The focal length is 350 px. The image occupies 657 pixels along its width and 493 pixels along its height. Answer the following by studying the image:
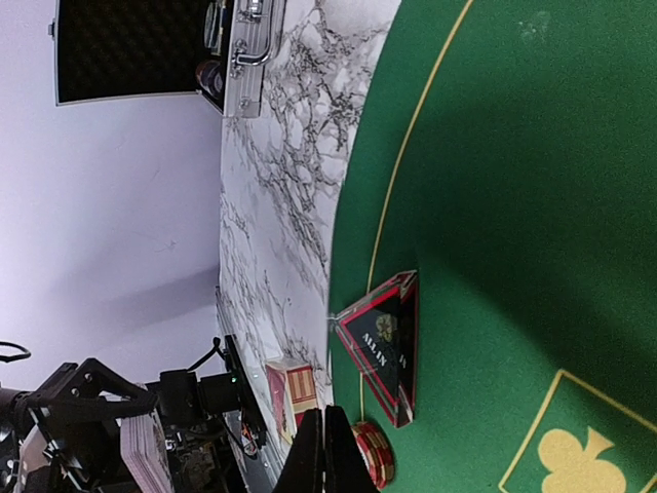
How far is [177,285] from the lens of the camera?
0.634m

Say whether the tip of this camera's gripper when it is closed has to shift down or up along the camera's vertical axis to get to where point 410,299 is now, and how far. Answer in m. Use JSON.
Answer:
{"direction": "up", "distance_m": 0.030}

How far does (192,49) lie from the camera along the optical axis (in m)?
0.422

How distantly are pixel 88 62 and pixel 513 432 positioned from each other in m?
0.534

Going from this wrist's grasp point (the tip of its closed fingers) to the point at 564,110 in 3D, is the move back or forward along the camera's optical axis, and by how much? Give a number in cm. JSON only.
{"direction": "back", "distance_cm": 2.2}

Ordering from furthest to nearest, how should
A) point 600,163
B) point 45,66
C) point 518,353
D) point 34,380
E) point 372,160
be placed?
1. point 34,380
2. point 45,66
3. point 372,160
4. point 518,353
5. point 600,163

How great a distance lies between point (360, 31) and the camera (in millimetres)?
153

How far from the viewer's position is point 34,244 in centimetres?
46.2

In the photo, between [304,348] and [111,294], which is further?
[111,294]

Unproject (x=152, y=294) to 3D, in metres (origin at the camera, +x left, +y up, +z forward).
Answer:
(0.318, -0.095, 0.617)

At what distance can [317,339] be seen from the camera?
23.5 cm

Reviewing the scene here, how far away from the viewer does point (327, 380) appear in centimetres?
22.6

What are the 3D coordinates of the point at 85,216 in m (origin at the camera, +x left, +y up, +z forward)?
(0.383, 0.045, 0.490)

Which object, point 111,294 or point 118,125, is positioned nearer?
point 118,125

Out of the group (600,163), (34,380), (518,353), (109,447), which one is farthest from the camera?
(34,380)

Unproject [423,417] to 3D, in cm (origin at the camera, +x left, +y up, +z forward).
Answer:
(-4.4, -7.4, 13.5)

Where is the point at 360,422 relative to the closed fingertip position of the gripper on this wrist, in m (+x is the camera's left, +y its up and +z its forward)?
(-0.022, -0.048, 0.088)

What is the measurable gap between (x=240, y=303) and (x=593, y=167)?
446 millimetres

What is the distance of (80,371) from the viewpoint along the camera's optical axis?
0.222 m

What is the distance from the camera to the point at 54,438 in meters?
0.183

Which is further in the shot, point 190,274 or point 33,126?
point 190,274

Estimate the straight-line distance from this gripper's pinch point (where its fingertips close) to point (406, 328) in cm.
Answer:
5.7

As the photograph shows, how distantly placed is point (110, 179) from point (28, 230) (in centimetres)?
17.5

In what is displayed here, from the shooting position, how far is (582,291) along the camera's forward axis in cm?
7.3

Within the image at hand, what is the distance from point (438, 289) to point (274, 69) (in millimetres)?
231

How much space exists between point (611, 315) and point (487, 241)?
4.6cm

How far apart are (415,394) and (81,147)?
0.542 metres
